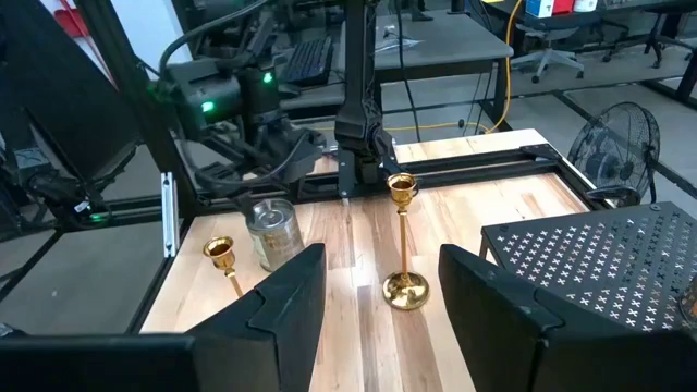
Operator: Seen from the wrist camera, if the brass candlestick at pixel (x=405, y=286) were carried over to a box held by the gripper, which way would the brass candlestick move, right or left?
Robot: left
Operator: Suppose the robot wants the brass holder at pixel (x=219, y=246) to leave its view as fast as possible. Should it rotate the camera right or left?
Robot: right
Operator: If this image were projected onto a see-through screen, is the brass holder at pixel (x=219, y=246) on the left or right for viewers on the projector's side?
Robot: left
